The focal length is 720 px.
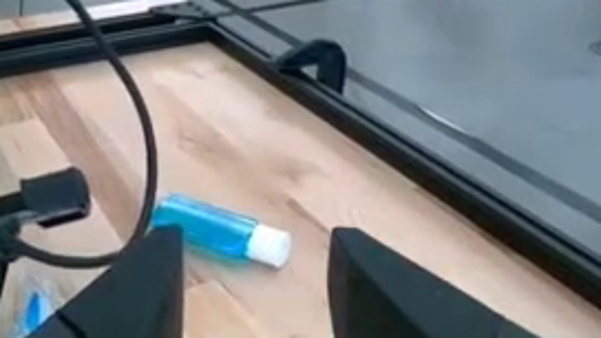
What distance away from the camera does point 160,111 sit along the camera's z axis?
2.114 feet

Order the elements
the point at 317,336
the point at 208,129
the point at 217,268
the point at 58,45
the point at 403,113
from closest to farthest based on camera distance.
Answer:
the point at 317,336
the point at 217,268
the point at 208,129
the point at 58,45
the point at 403,113

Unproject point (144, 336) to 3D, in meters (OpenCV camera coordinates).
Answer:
(-0.015, 0.016, 0.069)

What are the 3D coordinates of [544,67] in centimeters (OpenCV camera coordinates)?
(99.9, -42.9, 316.7)

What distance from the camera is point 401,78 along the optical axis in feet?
9.704

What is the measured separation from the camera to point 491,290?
1.524 ft

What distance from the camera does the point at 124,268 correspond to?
8.7 cm

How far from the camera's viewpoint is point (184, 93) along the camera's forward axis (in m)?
0.681

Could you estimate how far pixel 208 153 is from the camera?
0.585 meters

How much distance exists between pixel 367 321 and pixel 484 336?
0.018m

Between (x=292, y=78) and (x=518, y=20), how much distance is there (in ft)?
10.551

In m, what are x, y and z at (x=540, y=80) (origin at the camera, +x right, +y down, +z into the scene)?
(0.943, -0.359, 3.047)

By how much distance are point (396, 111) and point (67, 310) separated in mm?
2646

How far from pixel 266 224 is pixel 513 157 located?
207.1 centimetres

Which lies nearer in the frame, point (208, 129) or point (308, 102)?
point (208, 129)

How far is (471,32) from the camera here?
3504 mm

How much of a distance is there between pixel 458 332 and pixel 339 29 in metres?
3.395

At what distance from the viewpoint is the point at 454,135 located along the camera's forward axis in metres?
2.556

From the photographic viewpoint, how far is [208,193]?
532mm

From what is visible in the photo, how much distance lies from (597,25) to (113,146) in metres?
3.490

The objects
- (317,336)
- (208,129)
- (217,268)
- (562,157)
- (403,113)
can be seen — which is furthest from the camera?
(403,113)

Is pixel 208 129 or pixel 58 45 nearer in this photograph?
pixel 208 129

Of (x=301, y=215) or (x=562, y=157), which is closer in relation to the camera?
(x=301, y=215)
